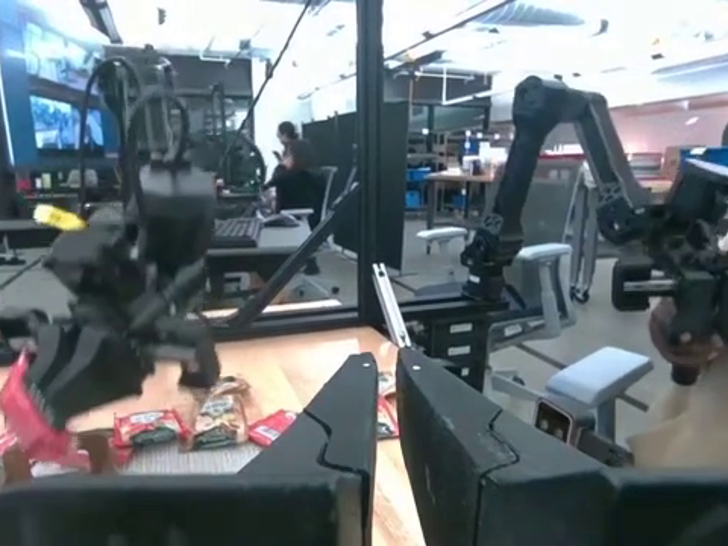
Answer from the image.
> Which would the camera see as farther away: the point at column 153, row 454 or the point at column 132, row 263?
The point at column 153, row 454.
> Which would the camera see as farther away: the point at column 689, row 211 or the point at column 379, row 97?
The point at column 379, row 97.
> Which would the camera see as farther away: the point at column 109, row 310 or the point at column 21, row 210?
The point at column 21, row 210.
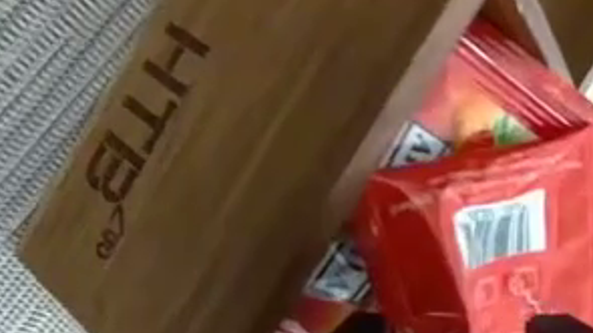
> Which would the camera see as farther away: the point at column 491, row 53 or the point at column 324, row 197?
The point at column 491, row 53.
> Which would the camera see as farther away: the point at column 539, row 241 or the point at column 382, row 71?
The point at column 539, row 241.
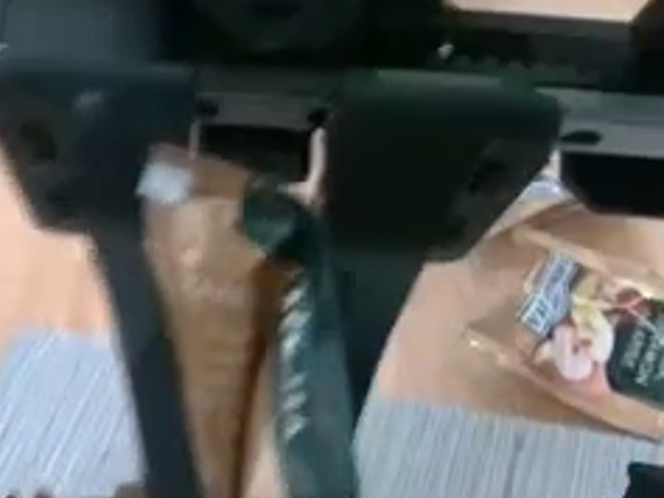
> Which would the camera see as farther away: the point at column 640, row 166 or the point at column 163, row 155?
The point at column 640, row 166.
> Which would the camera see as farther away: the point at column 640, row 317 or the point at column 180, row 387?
The point at column 640, row 317.
